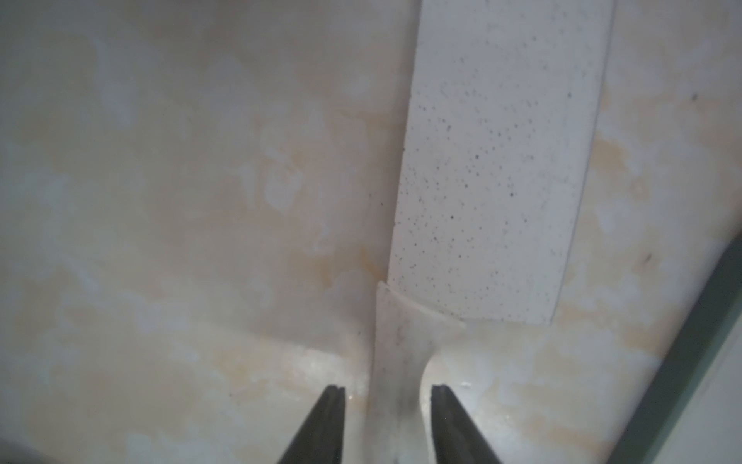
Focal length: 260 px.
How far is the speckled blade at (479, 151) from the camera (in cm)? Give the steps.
True size ≈ 6.7 cm
Endpoints: (404, 142), (586, 165)
Size in pixels = √((586 − 404)² + (165 − 142)²) = 183 px
Distance = focal length × true size ÷ size in pixels = 260 × 6.7 ÷ 183 = 9.5 cm
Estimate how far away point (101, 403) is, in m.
0.114
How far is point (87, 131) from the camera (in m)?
0.096
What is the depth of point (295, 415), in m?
0.113
